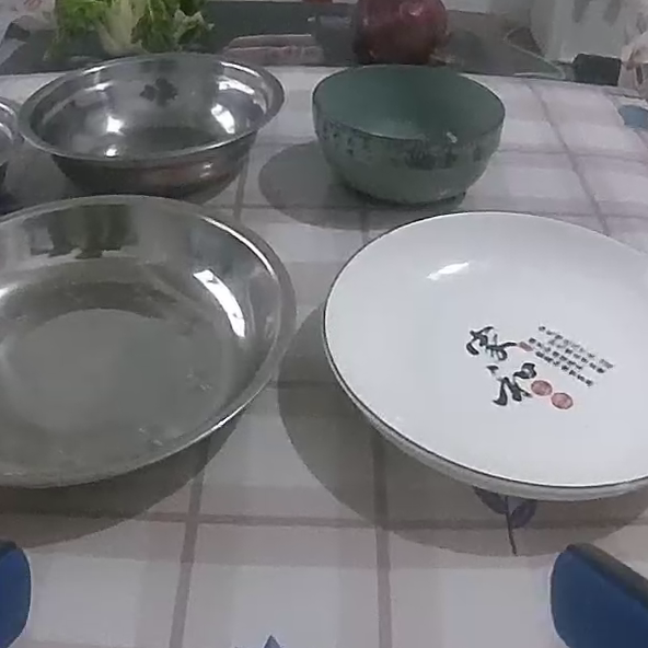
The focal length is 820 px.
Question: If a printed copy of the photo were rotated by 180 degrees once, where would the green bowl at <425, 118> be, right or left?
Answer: left

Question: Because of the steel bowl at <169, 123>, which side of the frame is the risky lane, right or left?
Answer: left

